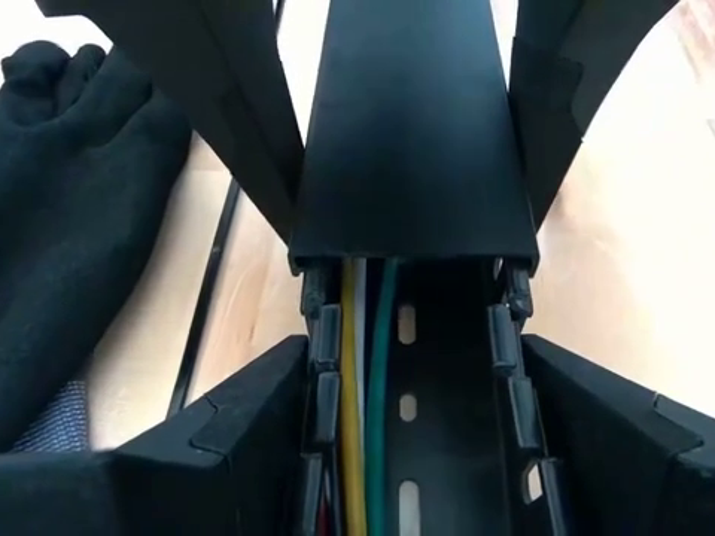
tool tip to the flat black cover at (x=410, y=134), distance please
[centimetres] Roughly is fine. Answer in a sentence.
The distance separating the flat black cover at (x=410, y=134) from the fingertips is 5 cm.

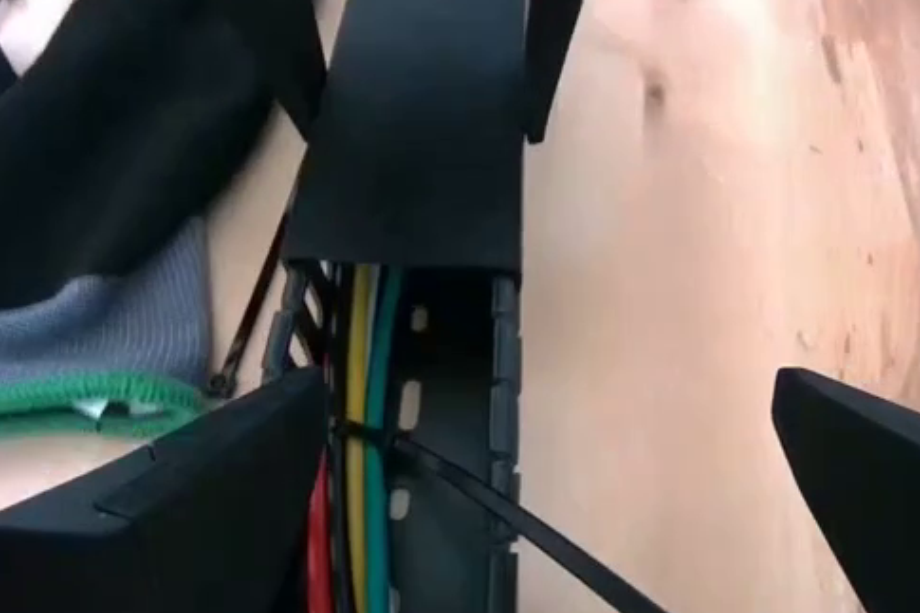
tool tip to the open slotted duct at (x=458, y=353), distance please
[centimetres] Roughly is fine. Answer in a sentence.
The distance separating the open slotted duct at (x=458, y=353) from the fingertips is 6 cm.

